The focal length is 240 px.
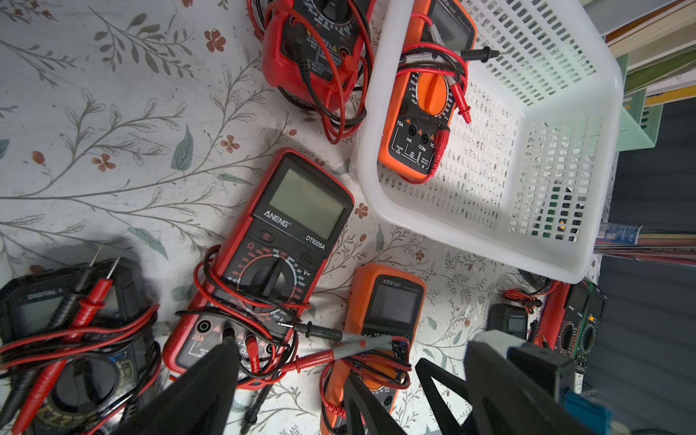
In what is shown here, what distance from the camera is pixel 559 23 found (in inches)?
10.16

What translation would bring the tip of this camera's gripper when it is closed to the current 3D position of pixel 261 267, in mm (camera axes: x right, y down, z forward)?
(-71, -11, 106)

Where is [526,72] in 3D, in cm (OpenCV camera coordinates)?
(23.5, -17.9, 32.1)

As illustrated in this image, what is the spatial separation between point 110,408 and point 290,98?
260 millimetres

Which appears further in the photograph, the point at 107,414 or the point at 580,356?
the point at 580,356

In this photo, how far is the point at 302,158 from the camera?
0.704ft

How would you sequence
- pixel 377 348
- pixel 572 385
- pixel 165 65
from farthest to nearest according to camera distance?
pixel 377 348 → pixel 165 65 → pixel 572 385

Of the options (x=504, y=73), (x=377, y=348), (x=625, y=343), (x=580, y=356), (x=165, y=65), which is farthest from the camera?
(x=625, y=343)

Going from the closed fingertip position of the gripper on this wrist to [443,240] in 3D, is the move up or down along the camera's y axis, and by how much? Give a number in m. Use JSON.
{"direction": "up", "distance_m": 0.033}

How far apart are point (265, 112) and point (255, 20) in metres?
0.074

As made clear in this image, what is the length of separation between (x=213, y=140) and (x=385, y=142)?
15.5cm

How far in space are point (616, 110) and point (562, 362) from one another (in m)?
0.351

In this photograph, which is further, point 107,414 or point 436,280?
point 436,280

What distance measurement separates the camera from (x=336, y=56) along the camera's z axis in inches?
7.67

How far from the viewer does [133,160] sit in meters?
0.187

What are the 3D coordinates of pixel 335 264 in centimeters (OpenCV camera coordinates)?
(-1.3, 4.9, 27.0)

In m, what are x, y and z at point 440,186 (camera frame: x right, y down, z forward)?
(0.123, -0.038, 0.324)

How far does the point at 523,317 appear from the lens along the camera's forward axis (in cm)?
38.7

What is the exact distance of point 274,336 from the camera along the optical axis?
0.211 metres

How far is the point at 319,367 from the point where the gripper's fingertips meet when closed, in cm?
20.4

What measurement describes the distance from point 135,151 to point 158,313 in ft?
0.401

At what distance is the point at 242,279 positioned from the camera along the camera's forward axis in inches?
7.69

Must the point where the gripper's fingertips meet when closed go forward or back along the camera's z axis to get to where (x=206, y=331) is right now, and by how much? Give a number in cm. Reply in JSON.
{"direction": "forward", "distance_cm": 8.9}

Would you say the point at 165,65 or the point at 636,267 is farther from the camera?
the point at 636,267

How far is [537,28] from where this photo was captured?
0.878 feet

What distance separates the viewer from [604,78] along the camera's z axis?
302 millimetres

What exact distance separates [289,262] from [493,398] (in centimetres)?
16.7
